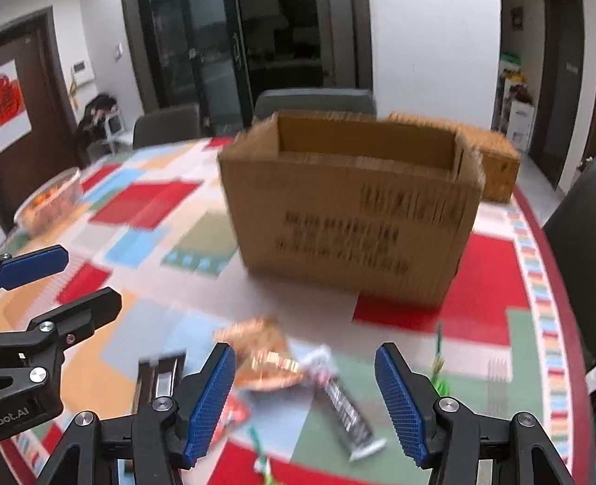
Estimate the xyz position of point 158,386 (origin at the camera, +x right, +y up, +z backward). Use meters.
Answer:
(-0.130, -0.128, -0.216)

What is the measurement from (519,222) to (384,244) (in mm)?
323

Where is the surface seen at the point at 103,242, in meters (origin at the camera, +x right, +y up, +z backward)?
(-0.364, 0.009, -0.449)

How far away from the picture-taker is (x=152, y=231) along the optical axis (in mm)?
449

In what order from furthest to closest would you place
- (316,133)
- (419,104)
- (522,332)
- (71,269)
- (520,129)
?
(520,129), (419,104), (71,269), (316,133), (522,332)

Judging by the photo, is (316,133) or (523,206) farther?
(523,206)

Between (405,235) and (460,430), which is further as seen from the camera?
(405,235)

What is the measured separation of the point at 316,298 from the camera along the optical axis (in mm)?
303

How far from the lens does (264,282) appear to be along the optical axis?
1.081ft

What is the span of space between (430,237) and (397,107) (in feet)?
4.148

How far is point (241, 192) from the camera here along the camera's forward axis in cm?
26.4

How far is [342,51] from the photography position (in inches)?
50.42

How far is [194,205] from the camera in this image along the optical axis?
19.49 inches

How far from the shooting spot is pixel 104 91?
1687 millimetres

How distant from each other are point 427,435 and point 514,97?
3.877 m

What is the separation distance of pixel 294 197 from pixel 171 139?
33.41 inches

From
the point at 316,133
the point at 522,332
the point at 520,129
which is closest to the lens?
the point at 522,332

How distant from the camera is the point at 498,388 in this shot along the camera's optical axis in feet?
0.629

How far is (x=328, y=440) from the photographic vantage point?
0.187m

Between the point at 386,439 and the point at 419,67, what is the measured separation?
139.8cm

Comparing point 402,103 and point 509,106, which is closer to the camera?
point 402,103

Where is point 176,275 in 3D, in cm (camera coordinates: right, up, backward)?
(-16.2, -4.1, -35.6)

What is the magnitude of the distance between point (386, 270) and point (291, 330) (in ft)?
0.361
